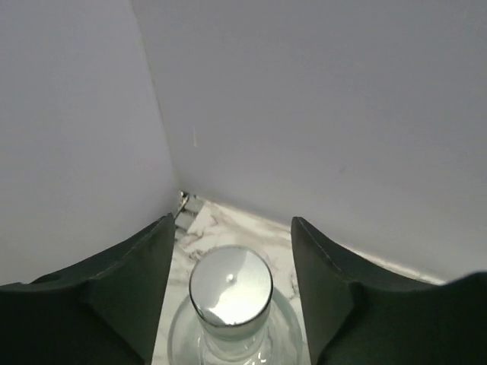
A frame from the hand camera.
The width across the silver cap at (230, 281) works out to 3 centimetres.
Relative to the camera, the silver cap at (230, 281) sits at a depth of 11 centimetres.
